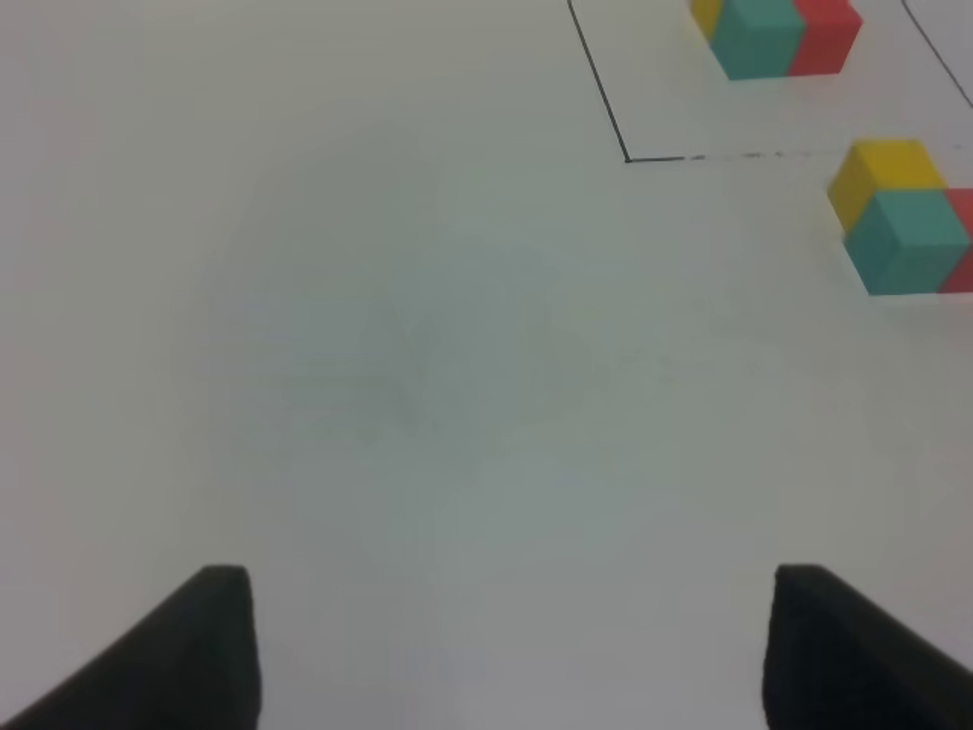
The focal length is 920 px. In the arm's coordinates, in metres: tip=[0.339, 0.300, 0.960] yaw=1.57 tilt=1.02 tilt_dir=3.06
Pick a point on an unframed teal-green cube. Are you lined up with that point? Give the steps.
Unframed teal-green cube: at (911, 238)
Going straight down, the gripper lands: below the image
Error right in the image ~ 0.230 m
Error up in the image ~ 0.268 m
Image right, in the arm's axes = (cos(yaw), sin(yaw)) = (cos(1.57), sin(1.57)) = (0.001, 1.000)
Image up, in the arm's axes = (-sin(yaw), cos(yaw)) = (-1.000, 0.001)
Move = error right * image right + error up * image up = 0.230 * (0.001, 1.000) + 0.268 * (-1.000, 0.001) = (-0.268, 0.230) m
Target = tip + move = (0.339, 0.300) + (-0.268, 0.230) = (0.071, 0.530) m
Length of the move = sqrt((-0.268)**2 + 0.230**2) = 0.353 m
Lined up (within 0.02 m)? 0.353 >= 0.02, so no
